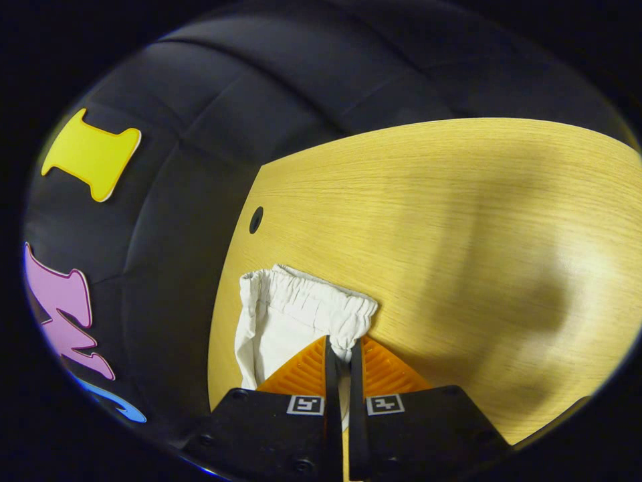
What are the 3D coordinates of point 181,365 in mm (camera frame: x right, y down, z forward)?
(-384, 366, 382)

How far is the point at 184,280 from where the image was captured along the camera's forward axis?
0.416 meters

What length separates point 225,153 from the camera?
17.49 inches

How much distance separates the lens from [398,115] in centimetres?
36.6

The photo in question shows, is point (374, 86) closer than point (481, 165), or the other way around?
point (481, 165)

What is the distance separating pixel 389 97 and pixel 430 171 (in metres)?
0.349

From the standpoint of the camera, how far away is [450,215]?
0.388 feet

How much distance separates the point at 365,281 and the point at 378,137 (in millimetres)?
172

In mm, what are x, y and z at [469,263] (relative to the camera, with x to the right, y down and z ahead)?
(85, 14, 102)

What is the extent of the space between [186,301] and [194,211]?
9.38 inches

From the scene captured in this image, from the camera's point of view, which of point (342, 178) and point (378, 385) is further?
point (342, 178)

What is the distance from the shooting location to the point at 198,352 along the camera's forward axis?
43.0 centimetres

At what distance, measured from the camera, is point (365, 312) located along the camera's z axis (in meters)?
0.135

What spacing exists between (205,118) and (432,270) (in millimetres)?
544

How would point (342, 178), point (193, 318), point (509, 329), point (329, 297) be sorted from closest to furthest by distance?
1. point (509, 329)
2. point (329, 297)
3. point (342, 178)
4. point (193, 318)

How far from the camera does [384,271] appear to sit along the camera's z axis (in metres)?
0.143

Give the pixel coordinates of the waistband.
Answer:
(305, 305)

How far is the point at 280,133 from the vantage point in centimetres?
48.5
